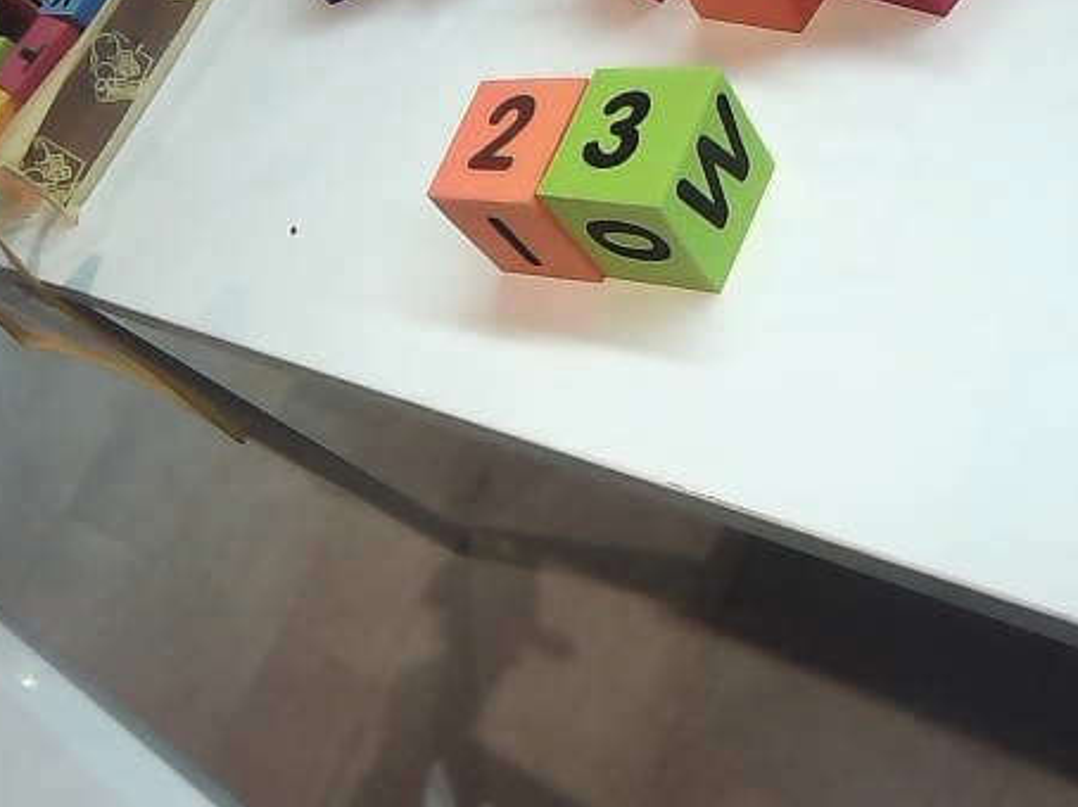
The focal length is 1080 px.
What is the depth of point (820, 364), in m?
0.327
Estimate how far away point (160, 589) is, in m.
1.647
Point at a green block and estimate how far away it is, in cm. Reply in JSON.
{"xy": [656, 179], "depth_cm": 32.6}
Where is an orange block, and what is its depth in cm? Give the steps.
Location: (514, 129)
Edges: (503, 82), (519, 272)
Apparent size = sqrt((519 - 503)**2 + (272 - 82)**2) = 191 px
Real size ~ 6.7 cm
Depth = focal length * real size / apparent size = 1080 * 6.7 / 191 = 37.9 cm
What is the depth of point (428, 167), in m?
0.472
